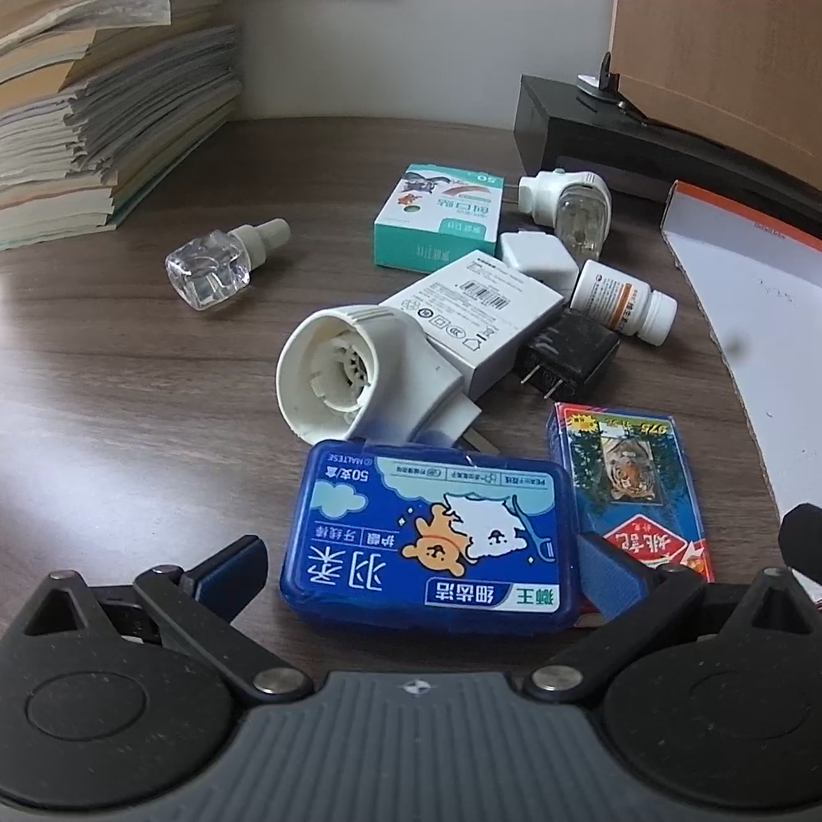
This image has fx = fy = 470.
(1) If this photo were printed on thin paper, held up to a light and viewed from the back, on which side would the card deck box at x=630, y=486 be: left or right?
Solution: Left
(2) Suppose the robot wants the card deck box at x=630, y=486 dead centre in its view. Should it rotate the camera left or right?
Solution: Right
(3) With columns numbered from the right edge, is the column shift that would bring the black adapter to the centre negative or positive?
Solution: Positive
